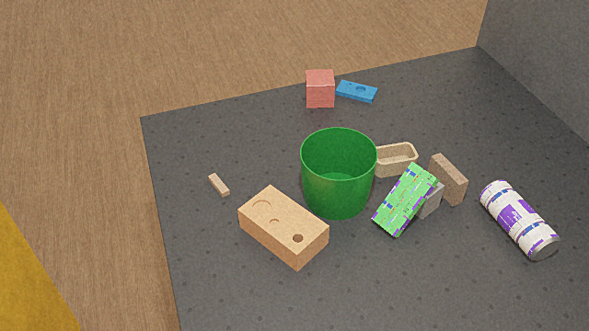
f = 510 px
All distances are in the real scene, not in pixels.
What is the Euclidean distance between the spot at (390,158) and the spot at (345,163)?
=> 9.6 centimeters
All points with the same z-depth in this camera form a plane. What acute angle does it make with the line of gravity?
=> 45°
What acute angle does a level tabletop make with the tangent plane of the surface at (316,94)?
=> 90°
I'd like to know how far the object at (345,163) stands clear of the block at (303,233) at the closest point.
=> 2.7 centimeters
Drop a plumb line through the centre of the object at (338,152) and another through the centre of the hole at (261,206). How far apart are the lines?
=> 13.8 centimeters
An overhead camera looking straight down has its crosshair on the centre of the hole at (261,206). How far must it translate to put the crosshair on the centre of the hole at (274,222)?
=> 3.8 centimeters
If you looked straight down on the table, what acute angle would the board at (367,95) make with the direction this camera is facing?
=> 66°
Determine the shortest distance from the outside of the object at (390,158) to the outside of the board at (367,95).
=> 16.1 centimeters
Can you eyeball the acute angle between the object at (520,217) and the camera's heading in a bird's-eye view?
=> 21°
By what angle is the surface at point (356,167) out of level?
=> 85°
